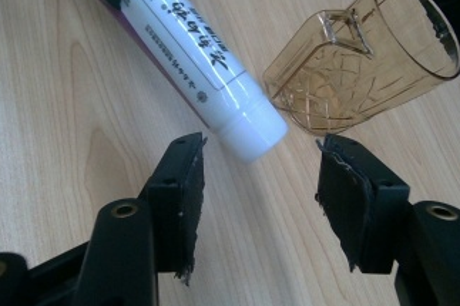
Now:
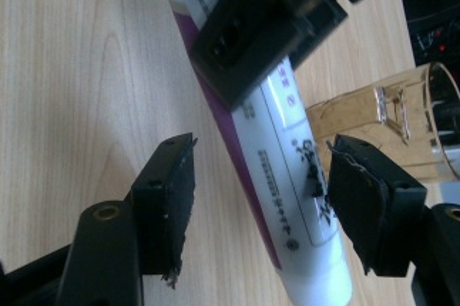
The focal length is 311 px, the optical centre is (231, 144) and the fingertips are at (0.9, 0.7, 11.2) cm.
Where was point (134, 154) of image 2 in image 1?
[116, 139]
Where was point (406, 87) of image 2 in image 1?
[358, 5]
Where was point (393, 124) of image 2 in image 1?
[347, 42]
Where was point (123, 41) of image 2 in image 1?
[87, 46]
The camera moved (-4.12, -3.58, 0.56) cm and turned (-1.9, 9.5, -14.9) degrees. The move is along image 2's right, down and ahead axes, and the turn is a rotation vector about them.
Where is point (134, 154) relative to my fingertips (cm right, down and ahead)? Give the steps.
In image 1: (116, 139)
Lens distortion: small
With the camera's turn undone = (116, 139) rotated by (1.9, -9.5, 14.9) degrees = (60, 89)
Shift in x = 60 - 134 = -74 px
Pixels from centre = 60 - 231 = -171 px
Depth = (focal length · move right - pixels from centre · move ahead) / shift = (311 · (-4.12) - (-171) · 0.56) / (-74) = (-1281.32 - (-95.76)) / (-74) = -1185.56 / (-74) = 16.0 cm
Right of the camera = (x - centre x) · depth / focal length = (134 - 231) · 16.0 / 311 = -5.0 cm
Down from the camera = (y - centre y) · depth / focal length = (154 - 144) · 16.0 / 311 = 0.5 cm
Offset = (right, down, depth) - fingertips = (-5.0, 0.5, 16.0) - (0.9, 0.7, 11.2) = (-5.9, -0.2, 4.8) cm
Between the fingers? no
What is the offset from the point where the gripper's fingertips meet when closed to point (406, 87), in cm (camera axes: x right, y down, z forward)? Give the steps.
In image 1: (358, 5)
Lens distortion: small
With the camera's turn undone = (358, 5) rotated by (1.9, -9.5, 14.9) degrees = (334, 31)
Shift in x = 334 - 406 = -72 px
Pixels from centre = 334 - 231 = 103 px
Depth = (focal length · move right - pixels from centre · move ahead) / shift = (311 · (-4.12) - 103 · 0.56) / (-72) = (-1281.32 - 57.68) / (-72) = -1339 / (-72) = 18.6 cm
Right of the camera ≈ 10.6 cm
Down from the camera ≈ -3.5 cm
Offset = (right, down, depth) - fingertips = (10.6, -3.5, 18.6) - (0.9, 0.7, 11.2) = (9.7, -4.2, 7.4) cm
Between the fingers? no
